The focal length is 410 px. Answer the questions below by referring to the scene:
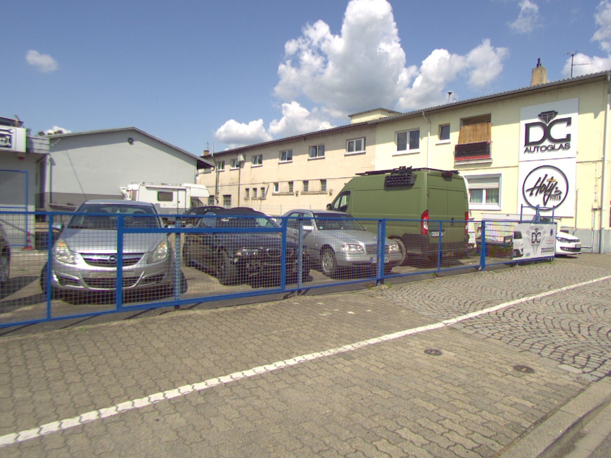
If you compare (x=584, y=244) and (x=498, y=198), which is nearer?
(x=584, y=244)

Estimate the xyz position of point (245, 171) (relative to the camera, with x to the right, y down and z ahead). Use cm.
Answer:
(-587, -542, 4013)

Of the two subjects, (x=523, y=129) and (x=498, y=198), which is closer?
(x=523, y=129)

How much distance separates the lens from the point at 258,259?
610cm

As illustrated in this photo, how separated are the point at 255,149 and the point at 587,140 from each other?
27.5m

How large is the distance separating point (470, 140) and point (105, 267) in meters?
19.8

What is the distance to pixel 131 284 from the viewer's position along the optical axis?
5.97 meters

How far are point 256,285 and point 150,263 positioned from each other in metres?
2.24

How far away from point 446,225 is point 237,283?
4.79m

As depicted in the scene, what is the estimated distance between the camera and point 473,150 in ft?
68.7

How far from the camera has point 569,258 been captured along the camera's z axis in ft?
45.4

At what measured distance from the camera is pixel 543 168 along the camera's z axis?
723 inches

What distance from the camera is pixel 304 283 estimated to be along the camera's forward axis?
7843mm

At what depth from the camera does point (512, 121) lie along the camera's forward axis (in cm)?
1950

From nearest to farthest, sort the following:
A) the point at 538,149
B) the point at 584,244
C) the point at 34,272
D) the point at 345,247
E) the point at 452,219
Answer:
the point at 34,272 → the point at 345,247 → the point at 452,219 → the point at 584,244 → the point at 538,149

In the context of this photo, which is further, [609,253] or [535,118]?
[535,118]

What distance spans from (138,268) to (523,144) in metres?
18.9

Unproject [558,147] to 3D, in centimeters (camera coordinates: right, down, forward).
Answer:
(1138, -351, 1782)

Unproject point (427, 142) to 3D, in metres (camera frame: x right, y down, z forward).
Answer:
(7.08, -4.86, 23.45)

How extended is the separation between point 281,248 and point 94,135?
2953 cm

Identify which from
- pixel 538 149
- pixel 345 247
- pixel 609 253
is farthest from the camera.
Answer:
pixel 538 149

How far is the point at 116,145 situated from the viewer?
31.7 m

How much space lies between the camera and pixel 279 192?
35.4m
